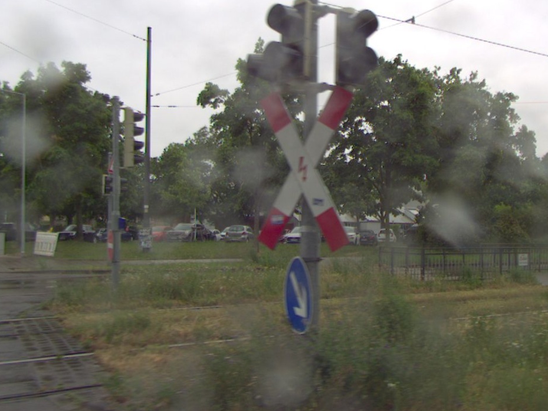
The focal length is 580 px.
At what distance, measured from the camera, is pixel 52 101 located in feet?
97.3

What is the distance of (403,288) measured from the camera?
1337 centimetres

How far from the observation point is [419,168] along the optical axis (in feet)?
100

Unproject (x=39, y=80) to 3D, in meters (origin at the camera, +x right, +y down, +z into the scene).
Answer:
(-11.07, -5.67, 28.02)

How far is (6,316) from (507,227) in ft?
97.8

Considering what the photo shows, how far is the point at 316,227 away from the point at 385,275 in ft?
31.2

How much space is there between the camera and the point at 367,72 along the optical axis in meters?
4.39

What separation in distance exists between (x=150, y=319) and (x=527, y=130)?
28262mm

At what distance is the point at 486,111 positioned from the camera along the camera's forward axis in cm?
3158

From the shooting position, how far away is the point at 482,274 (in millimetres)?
15155

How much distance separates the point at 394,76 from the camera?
14.2ft

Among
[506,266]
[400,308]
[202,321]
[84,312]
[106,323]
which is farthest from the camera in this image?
[506,266]

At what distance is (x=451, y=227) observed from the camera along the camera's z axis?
104ft

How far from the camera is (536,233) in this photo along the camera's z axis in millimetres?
34049

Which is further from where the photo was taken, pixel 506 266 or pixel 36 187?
pixel 36 187

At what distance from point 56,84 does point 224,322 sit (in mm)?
23182

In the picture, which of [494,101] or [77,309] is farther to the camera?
[494,101]

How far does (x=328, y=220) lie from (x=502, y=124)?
2833 cm

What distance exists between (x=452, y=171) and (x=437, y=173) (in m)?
2.11

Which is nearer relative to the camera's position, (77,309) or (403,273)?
(77,309)

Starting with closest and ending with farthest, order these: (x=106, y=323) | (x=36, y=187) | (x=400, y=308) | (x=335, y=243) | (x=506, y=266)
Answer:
(x=335, y=243)
(x=400, y=308)
(x=106, y=323)
(x=506, y=266)
(x=36, y=187)

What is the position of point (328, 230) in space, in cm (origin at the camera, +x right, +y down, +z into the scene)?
(42, 18, 443)

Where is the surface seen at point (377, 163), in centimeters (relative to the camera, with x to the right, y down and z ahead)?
(565, -222, 3137)
